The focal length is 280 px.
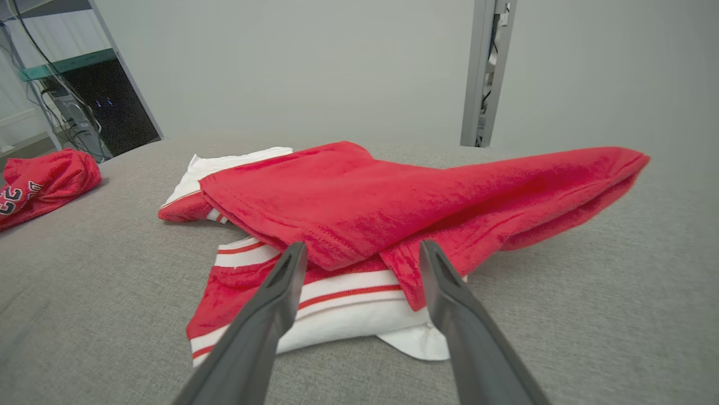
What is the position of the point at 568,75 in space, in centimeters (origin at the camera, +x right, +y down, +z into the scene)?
(38.1, -27.2, 48.9)

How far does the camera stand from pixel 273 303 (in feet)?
0.250

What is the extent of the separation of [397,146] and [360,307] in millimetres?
279

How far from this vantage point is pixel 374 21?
0.537 metres

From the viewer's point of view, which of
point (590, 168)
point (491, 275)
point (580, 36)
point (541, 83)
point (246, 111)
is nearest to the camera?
point (590, 168)

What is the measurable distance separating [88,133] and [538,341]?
1.853m

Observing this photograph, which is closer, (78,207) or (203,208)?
(203,208)

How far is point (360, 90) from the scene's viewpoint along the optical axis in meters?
0.632

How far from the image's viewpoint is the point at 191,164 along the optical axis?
1.217ft

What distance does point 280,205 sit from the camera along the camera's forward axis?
0.588ft

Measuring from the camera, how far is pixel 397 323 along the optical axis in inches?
5.78

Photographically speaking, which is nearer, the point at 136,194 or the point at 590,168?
the point at 590,168

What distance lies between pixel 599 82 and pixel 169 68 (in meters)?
1.032

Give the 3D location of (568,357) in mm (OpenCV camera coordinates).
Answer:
(104, 66, 134)

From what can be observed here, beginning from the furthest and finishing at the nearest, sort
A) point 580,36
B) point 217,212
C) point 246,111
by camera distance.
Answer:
point 246,111 → point 580,36 → point 217,212

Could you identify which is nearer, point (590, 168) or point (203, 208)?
point (590, 168)

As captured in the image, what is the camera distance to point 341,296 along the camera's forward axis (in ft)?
0.495

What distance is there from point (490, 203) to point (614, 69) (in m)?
0.544

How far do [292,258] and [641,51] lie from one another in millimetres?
664

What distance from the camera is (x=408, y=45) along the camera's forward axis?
54.5cm

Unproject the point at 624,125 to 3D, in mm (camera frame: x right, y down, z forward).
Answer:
(499, -186, 498)

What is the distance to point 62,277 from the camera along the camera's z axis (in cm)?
22.6
